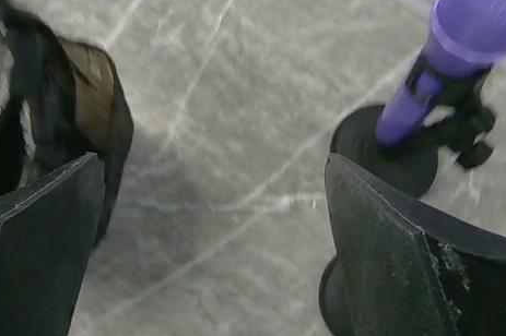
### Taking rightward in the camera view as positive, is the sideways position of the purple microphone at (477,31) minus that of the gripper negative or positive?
positive

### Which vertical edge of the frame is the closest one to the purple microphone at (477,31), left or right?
right

